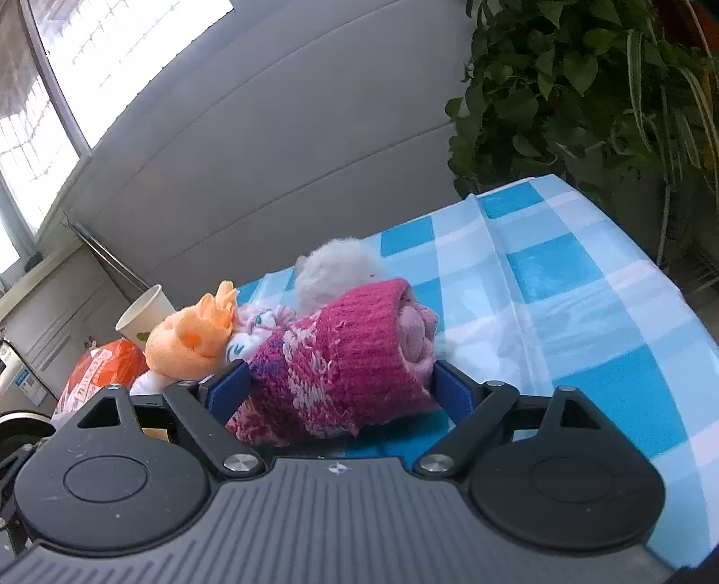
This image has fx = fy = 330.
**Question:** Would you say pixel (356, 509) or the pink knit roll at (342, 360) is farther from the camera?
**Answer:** The pink knit roll at (342, 360) is farther.

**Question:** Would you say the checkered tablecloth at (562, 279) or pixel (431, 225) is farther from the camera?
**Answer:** Pixel (431, 225) is farther.

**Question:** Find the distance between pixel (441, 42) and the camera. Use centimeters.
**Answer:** Looks like 52cm.

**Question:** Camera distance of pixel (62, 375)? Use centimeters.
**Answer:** 76cm or so.

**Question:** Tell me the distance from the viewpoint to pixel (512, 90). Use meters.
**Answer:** Depth: 0.43m.

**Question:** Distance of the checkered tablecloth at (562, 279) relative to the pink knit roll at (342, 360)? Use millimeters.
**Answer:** 141mm or so.

